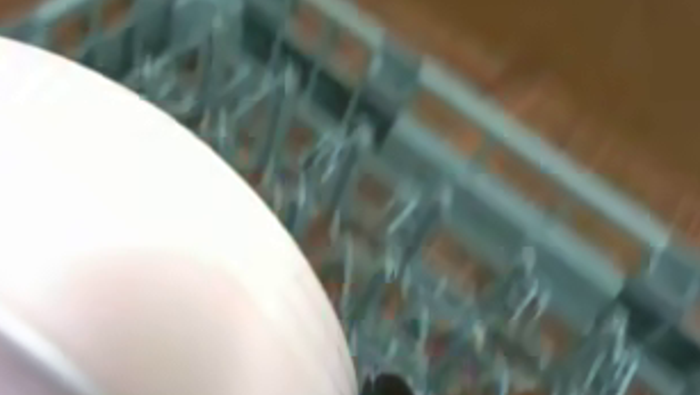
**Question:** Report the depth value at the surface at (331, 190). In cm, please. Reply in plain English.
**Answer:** Close to 45.1 cm.

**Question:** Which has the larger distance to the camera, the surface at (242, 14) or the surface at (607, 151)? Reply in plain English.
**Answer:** The surface at (607, 151), it's more distant.

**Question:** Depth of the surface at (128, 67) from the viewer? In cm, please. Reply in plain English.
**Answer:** Roughly 46.3 cm from the viewpoint.

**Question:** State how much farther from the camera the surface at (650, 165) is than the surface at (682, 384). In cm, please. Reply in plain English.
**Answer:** 14.5 cm more distance.

